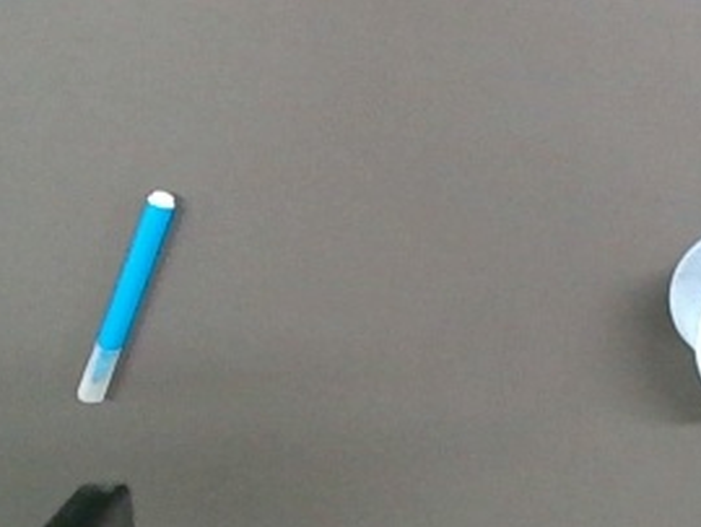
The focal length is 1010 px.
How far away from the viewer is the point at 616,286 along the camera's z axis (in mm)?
572

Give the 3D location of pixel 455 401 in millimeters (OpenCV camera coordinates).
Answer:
(63, 80, 601)

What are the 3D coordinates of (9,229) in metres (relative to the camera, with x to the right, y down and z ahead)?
(-0.196, -0.021, 0.612)

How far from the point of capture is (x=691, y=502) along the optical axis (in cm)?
59.6

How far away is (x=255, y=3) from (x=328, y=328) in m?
0.191

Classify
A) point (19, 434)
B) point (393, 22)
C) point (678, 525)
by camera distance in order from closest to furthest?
point (393, 22) → point (678, 525) → point (19, 434)

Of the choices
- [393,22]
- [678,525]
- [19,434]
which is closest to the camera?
[393,22]

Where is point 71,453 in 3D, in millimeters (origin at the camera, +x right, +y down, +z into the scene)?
(-165, 112, 639)

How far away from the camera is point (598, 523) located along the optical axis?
60.7 centimetres

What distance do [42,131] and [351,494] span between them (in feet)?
0.917

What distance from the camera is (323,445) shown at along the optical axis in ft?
2.026

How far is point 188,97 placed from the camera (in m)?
0.580

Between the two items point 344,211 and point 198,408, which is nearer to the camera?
point 344,211

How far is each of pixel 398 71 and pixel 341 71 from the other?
1.27 inches

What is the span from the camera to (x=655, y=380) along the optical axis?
582 millimetres

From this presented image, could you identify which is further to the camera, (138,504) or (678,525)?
(138,504)

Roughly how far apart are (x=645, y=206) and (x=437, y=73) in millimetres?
141

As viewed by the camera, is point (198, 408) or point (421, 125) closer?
point (421, 125)

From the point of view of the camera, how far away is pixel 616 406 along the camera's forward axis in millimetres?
589

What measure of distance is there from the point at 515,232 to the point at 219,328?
7.18 inches

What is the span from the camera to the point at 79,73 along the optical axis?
0.585 m

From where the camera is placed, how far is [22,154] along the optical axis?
600 mm

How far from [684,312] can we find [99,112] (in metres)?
0.349
